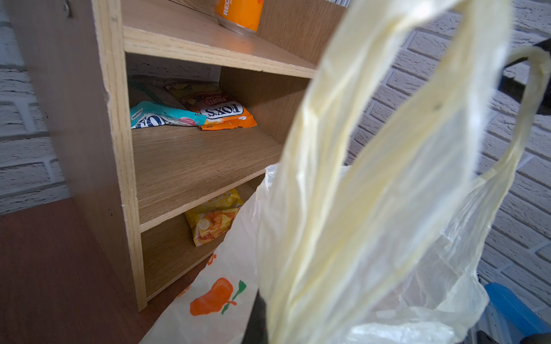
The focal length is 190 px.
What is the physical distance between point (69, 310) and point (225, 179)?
25.7cm

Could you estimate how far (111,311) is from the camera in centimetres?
26.5

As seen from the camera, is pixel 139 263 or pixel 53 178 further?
pixel 53 178

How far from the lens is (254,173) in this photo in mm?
314

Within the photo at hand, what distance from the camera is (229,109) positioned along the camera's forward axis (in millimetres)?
401

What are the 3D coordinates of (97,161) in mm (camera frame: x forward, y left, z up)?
(162, 144, 14)

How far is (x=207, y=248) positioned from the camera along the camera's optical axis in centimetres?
35.5

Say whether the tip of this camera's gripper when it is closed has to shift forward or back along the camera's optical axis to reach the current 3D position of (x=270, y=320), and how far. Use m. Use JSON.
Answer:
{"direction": "back", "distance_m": 0.025}

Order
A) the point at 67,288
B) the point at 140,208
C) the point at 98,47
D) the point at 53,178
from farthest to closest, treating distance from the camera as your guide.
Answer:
the point at 53,178, the point at 67,288, the point at 140,208, the point at 98,47

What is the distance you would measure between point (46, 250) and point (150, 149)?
0.729 feet

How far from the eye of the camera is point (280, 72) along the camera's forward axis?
0.705 feet

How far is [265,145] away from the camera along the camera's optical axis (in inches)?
15.35

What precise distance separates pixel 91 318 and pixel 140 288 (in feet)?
0.28

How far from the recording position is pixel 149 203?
0.21 m

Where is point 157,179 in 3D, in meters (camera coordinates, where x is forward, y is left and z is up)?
(0.234, 0.136, 0.000)

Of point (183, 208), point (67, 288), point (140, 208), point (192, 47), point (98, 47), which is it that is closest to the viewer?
point (98, 47)

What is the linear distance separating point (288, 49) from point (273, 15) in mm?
64

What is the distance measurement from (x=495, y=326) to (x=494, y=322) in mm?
16

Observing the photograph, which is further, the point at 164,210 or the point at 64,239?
the point at 64,239

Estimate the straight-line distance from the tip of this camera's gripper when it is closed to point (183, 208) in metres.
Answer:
0.16

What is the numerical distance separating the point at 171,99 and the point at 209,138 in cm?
9.4

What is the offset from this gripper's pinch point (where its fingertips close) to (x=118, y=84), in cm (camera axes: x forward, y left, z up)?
(1.6, 8.6, 10.2)

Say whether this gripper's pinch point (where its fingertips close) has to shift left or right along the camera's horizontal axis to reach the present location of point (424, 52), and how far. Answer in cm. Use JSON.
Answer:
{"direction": "right", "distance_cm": 43.2}

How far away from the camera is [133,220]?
17.2cm

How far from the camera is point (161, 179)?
9.31 inches

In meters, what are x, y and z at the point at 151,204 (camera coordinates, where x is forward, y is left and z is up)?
(0.206, 0.127, -0.025)

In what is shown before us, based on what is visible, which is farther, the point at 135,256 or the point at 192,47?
the point at 135,256
